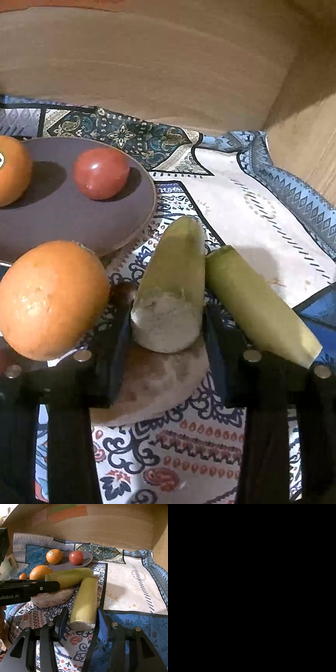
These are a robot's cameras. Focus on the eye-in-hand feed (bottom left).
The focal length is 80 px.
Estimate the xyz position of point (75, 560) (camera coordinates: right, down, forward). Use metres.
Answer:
(-0.027, -0.087, 0.241)

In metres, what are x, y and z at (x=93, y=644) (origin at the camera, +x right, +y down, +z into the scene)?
(0.012, 0.072, 0.083)

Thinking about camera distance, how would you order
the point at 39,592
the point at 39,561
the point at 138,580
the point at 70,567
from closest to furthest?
the point at 39,592, the point at 138,580, the point at 70,567, the point at 39,561

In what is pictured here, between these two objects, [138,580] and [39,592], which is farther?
[138,580]

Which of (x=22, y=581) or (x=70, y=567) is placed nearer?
(x=22, y=581)

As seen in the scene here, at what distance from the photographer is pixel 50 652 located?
0.041 meters

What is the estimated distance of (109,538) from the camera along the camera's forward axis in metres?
0.302

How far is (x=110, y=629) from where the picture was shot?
2.74 inches

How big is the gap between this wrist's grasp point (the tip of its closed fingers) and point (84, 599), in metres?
0.028

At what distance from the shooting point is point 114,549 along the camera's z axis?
29.4cm

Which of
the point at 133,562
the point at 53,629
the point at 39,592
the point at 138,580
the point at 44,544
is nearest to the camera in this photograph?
the point at 53,629

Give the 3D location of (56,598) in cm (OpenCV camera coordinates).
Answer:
(-5.0, 1.8, 13.5)

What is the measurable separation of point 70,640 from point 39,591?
0.265 feet

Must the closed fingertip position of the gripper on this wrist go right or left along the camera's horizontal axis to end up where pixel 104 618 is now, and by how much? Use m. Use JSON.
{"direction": "right", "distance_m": 0.025}

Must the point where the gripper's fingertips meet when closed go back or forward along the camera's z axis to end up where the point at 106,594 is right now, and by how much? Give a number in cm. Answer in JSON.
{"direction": "forward", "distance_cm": 2.7}

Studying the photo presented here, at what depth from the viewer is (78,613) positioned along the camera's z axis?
0.094 meters

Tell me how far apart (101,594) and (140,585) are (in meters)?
0.115

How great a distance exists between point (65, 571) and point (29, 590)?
0.090 metres

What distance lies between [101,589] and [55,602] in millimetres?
100

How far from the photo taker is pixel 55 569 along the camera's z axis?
0.258 metres

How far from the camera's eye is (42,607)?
0.138 m

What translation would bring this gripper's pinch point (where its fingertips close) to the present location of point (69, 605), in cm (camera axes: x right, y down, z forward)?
(-2.6, -0.6, 1.5)

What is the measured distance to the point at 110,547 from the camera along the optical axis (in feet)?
0.967

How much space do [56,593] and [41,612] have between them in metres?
0.049

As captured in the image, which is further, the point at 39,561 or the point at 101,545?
the point at 39,561

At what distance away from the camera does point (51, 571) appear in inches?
7.01

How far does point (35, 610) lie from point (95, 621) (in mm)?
121
